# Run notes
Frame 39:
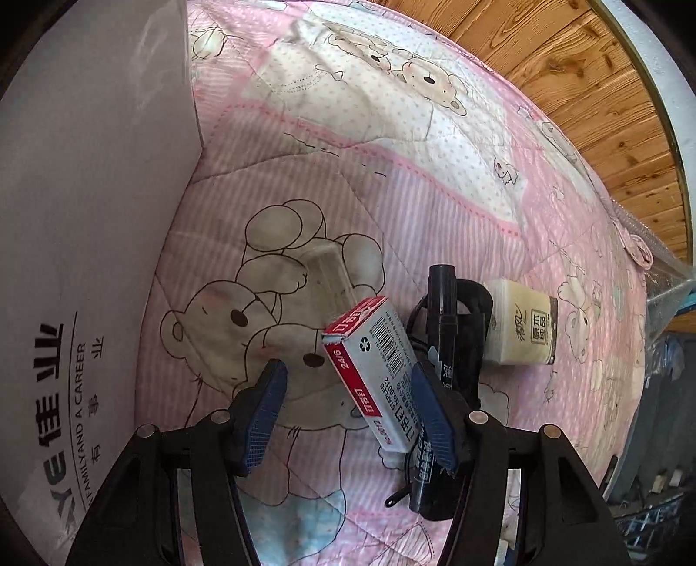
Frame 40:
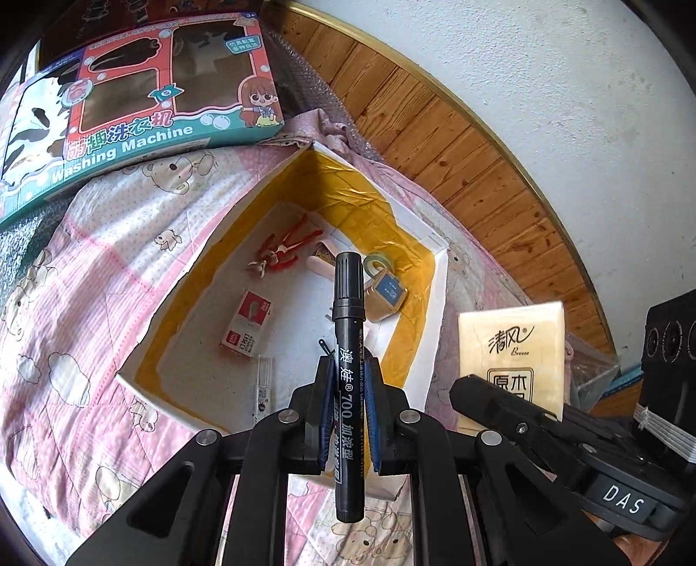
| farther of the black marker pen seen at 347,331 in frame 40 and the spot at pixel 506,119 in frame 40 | spot at pixel 506,119 in frame 40 |
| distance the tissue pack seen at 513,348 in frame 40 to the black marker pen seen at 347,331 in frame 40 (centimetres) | 7.9 |
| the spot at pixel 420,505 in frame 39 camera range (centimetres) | 11.3 |
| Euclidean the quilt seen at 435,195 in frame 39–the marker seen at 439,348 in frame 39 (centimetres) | 10.4 |
